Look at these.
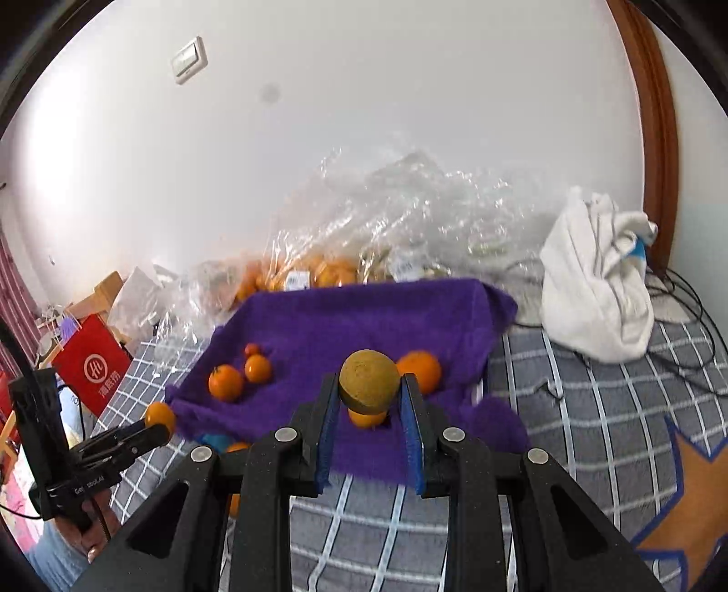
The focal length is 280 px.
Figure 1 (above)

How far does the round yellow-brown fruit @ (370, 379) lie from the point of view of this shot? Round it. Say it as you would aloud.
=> eleven centimetres
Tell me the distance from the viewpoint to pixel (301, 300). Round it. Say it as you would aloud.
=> thirty-seven centimetres
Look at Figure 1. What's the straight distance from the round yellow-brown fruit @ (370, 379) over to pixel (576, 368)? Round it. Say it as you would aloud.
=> twenty-one centimetres
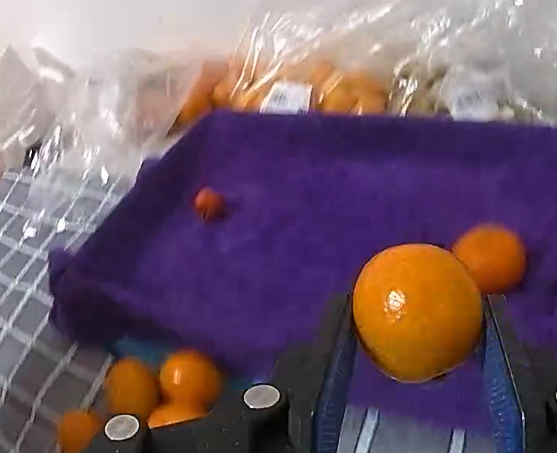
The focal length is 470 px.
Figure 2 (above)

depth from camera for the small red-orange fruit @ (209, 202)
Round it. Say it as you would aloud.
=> thirty-five centimetres
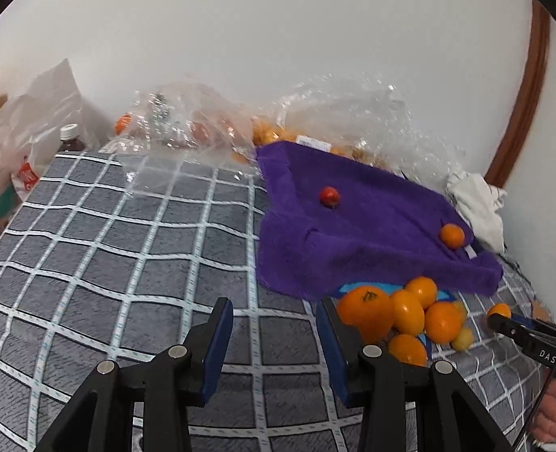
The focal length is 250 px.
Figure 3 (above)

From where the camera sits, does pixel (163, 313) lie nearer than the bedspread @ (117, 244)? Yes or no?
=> yes
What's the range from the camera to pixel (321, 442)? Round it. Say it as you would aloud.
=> nine centimetres
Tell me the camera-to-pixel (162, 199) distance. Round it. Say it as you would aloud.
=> twenty-two centimetres
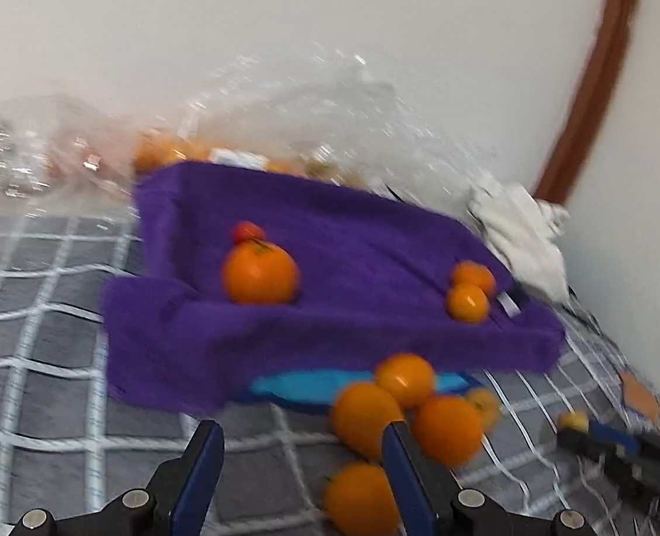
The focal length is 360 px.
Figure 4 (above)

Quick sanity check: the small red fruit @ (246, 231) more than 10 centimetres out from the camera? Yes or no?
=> yes
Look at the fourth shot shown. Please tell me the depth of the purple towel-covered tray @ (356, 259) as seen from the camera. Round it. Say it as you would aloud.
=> thirty-one centimetres
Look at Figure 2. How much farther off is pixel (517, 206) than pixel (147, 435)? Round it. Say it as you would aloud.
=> twenty centimetres
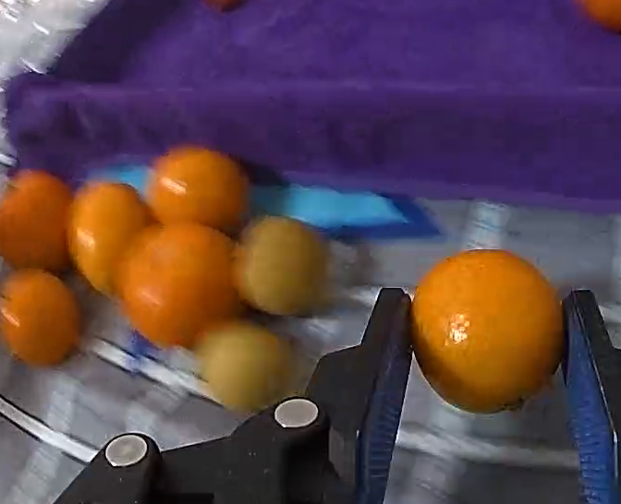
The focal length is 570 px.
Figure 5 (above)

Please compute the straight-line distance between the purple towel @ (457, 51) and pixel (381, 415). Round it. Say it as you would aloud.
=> sixteen centimetres
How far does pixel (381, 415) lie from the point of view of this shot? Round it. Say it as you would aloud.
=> nine centimetres
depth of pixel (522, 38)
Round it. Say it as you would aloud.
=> nineteen centimetres
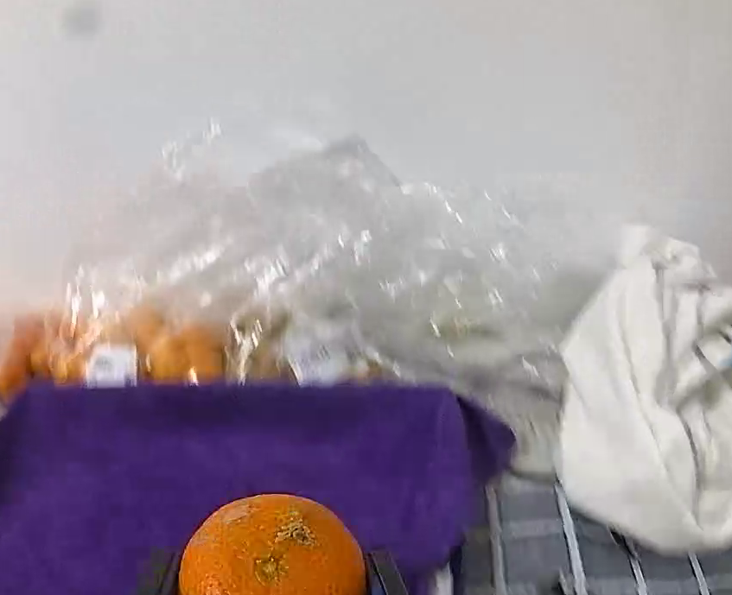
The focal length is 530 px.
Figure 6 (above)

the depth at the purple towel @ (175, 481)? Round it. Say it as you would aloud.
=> thirty centimetres
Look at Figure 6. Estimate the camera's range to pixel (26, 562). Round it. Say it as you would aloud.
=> twenty-four centimetres
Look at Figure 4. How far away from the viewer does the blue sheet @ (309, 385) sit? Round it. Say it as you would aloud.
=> eighteen centimetres
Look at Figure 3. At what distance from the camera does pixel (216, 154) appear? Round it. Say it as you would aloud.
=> twenty-eight centimetres
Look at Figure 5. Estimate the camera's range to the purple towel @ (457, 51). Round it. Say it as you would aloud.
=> twenty centimetres
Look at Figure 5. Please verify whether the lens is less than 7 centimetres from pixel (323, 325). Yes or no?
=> no
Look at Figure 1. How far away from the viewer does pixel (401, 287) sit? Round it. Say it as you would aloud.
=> thirty-two centimetres
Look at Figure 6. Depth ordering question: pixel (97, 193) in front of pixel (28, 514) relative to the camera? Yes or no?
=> no
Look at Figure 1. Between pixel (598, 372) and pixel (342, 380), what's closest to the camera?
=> pixel (342, 380)
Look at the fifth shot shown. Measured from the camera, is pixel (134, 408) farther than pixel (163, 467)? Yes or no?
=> yes
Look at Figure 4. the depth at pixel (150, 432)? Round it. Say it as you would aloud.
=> twelve centimetres
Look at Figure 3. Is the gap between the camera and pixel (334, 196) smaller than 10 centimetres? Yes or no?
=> no
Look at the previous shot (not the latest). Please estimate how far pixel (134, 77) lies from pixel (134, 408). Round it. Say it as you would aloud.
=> seventeen centimetres
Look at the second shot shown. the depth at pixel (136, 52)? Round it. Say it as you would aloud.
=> fifty centimetres
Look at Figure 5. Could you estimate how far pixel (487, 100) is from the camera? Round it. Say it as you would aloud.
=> fourteen centimetres
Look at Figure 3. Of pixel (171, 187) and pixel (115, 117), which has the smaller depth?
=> pixel (171, 187)
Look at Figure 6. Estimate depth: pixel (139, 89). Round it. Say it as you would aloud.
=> forty-one centimetres
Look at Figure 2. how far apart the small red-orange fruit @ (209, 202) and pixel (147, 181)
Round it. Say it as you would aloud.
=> six centimetres
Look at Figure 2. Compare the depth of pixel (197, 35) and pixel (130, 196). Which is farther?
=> pixel (197, 35)
